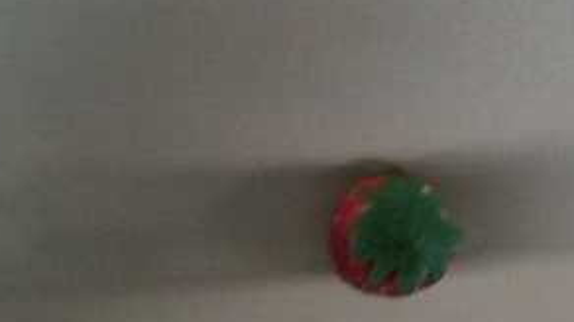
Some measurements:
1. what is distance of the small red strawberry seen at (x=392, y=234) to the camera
18.7 cm from the camera.
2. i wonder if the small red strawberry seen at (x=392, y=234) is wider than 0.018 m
yes
